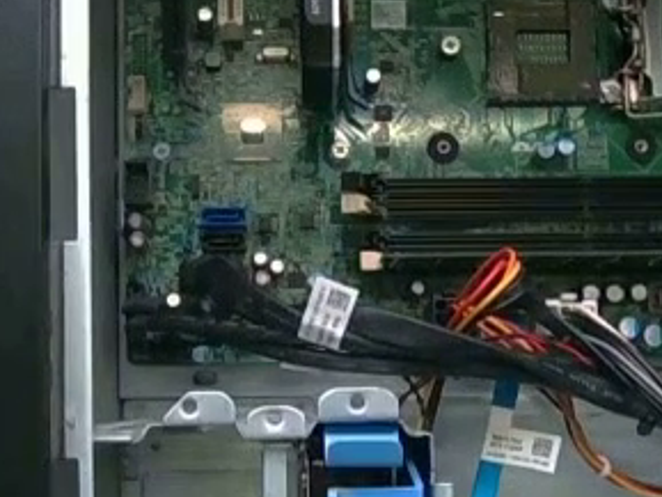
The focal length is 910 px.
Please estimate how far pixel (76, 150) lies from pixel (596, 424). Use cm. Straight-line distance, pixel (76, 150) to pixel (596, 424): 23.9 cm.
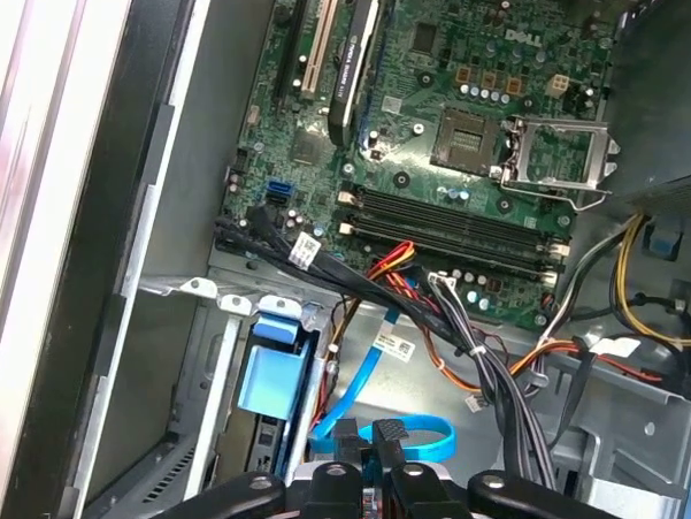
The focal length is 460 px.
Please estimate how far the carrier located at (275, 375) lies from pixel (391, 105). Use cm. Straight-line distance, the carrier located at (275, 375) to pixel (391, 105): 22.5 cm.
